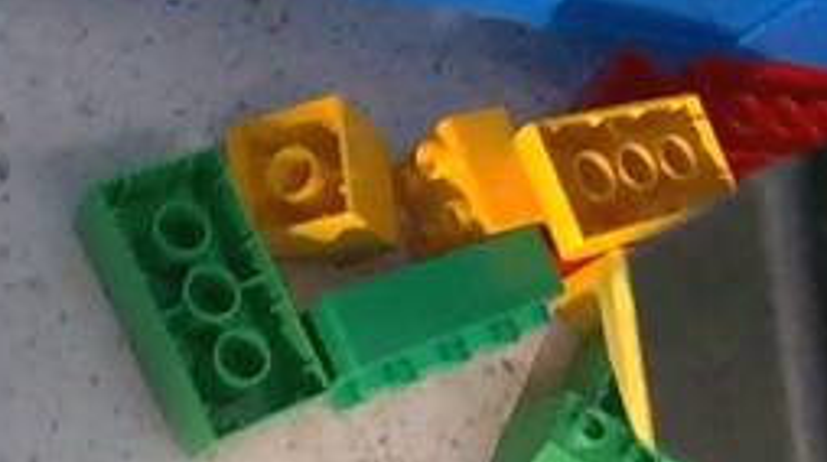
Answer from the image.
Q1. What is the length of the green lego at (219, 339) at its widest or tallest, whichever is longer, in cm?
A1. 6.2 cm.

Q2. What's the minimum gripper opening that fits around the green brick at (421, 320), in cm?
A2. 2.5 cm.

Q3. gripper aperture needed for the green lego at (219, 339), in cm?
A3. 3.6 cm.

Q4. Find the depth of the green brick at (421, 320). Report lengths in cm.
A4. 29.3 cm.

